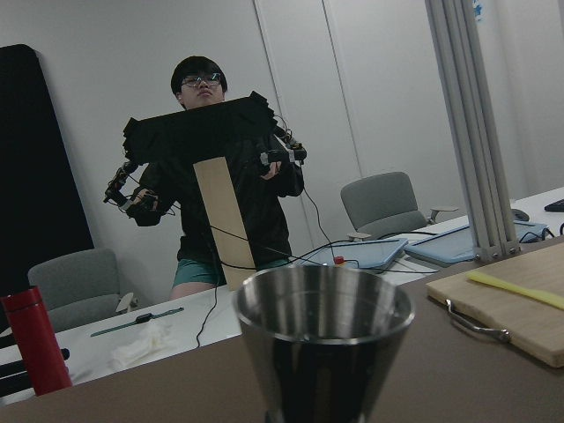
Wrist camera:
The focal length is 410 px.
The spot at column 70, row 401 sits 534 mm from the camera.
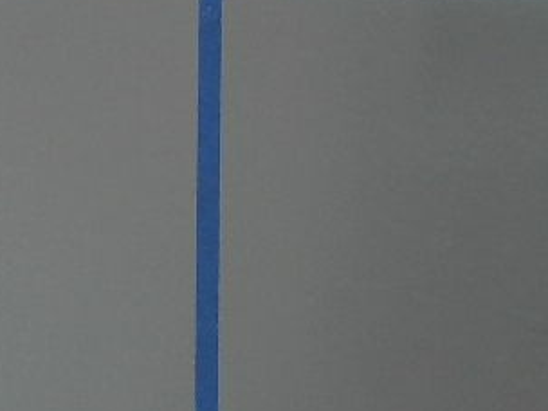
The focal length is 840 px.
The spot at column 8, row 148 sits 349 mm from the camera.
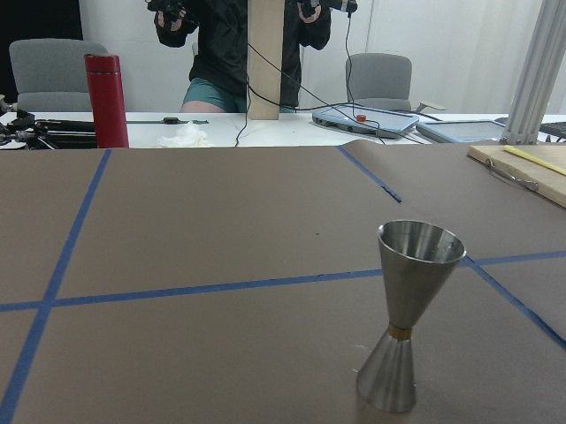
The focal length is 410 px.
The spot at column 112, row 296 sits 352 mm from the camera.
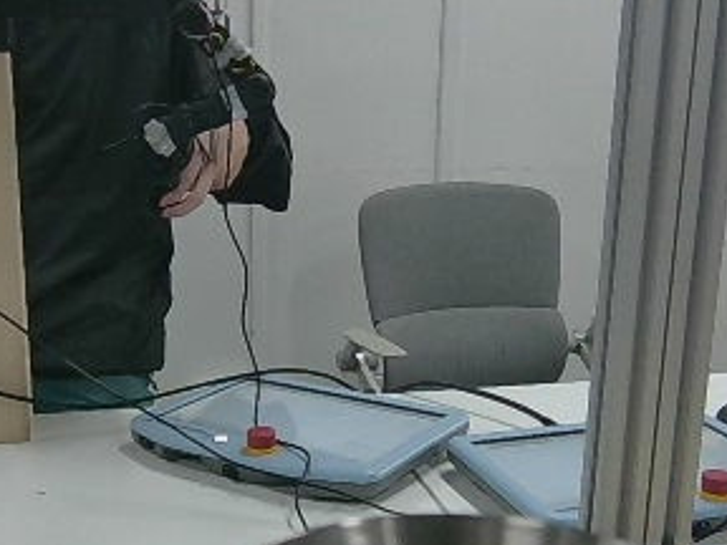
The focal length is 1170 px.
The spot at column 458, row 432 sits 1183 mm from the camera.
